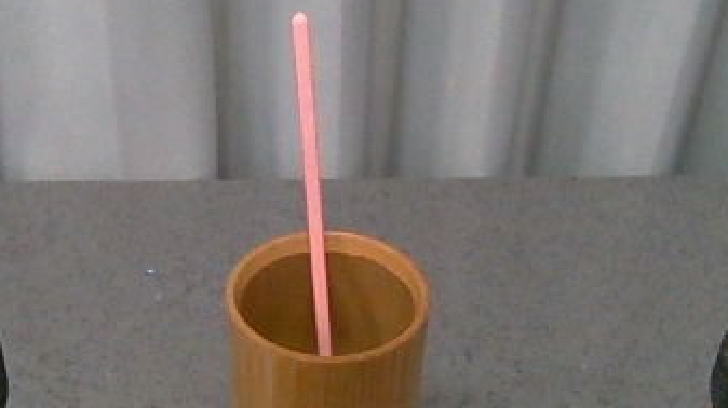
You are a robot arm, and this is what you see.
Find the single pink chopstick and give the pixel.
(309,182)

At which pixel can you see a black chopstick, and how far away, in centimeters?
not found

